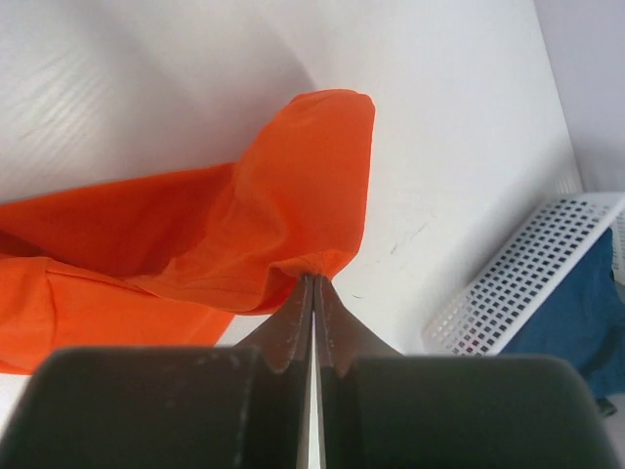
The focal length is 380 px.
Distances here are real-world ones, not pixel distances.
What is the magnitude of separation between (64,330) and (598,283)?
1.908ft

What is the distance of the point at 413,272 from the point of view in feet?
1.477

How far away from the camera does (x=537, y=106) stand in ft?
1.477

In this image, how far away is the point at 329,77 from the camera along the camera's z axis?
1.053ft

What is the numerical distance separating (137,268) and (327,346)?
0.254 meters

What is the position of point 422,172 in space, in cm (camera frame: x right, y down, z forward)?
(11.5, -7.1, 40.3)

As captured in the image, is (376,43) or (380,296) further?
(380,296)

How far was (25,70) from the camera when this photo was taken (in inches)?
9.17

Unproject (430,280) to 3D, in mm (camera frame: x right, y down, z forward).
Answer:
(144, 51, 469)

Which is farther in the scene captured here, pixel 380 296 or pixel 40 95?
pixel 380 296

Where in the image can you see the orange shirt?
(283, 195)

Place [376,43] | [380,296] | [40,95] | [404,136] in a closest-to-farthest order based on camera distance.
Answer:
[40,95]
[376,43]
[404,136]
[380,296]

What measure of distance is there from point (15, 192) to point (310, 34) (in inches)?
9.51

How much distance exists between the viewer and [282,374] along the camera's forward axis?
1.67 inches

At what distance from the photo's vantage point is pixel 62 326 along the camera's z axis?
0.866 feet

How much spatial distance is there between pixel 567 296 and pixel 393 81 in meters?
0.341

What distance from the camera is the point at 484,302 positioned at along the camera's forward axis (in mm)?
457

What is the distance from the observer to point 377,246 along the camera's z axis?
1.349 feet
